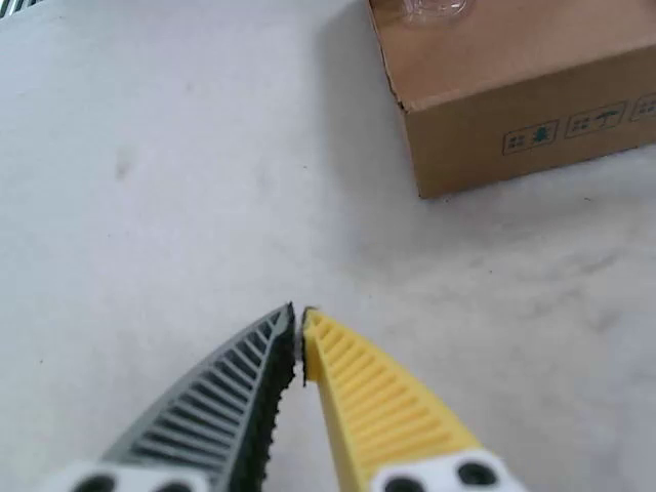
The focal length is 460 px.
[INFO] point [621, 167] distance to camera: 0.179 m
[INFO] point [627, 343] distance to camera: 0.150 m
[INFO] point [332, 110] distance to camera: 0.232 m
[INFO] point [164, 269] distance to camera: 0.213 m
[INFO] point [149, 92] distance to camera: 0.280 m
